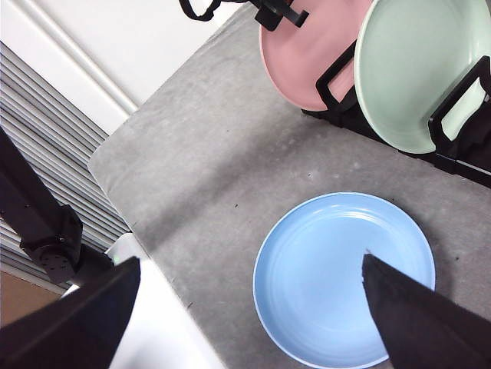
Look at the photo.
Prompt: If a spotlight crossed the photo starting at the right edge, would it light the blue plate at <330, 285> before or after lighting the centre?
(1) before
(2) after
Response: 1

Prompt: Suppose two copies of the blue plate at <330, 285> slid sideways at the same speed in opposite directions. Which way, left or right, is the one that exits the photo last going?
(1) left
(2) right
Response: 1

